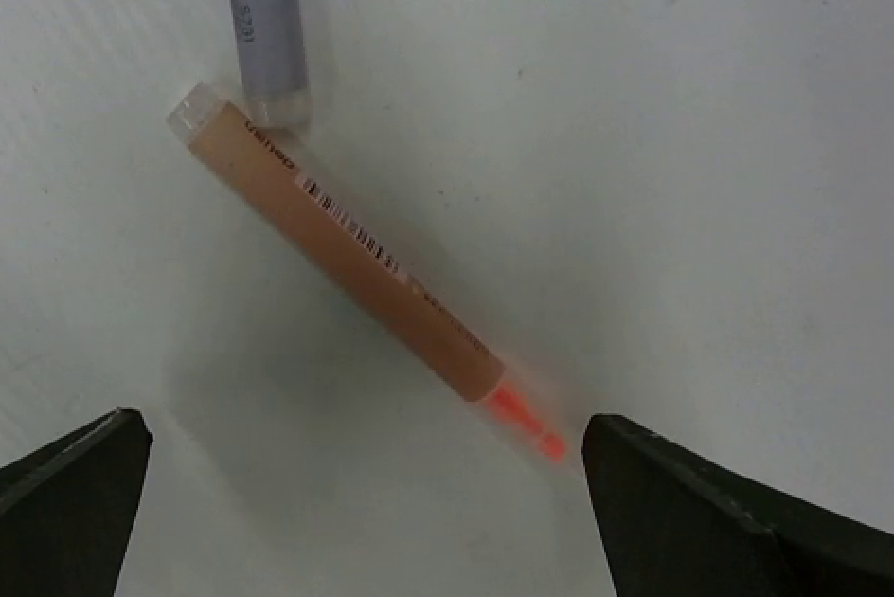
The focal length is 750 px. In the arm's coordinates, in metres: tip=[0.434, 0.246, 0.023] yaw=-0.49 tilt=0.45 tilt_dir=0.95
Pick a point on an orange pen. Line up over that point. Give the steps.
Orange pen: at (235, 148)
Spot straight below the gripper: (358, 392)
Gap right in the picture ~ -0.022 m
Gap up in the picture ~ 0.053 m
Picture right, in the arm's axes = (cos(yaw), sin(yaw)) = (cos(-0.49), sin(-0.49)) = (0.882, -0.471)
Picture up, in the arm's axes = (-sin(yaw), cos(yaw)) = (0.471, 0.882)
Move = gap right * picture right + gap up * picture up = -0.022 * (0.882, -0.471) + 0.053 * (0.471, 0.882) = (0.006, 0.057) m
New position = tip + move = (0.434, 0.246) + (0.006, 0.057) = (0.440, 0.303) m
Distance to move = sqrt(0.006**2 + 0.057**2) = 0.057 m
Already lined up (within 0.02 m)? 0.057 >= 0.02, so no
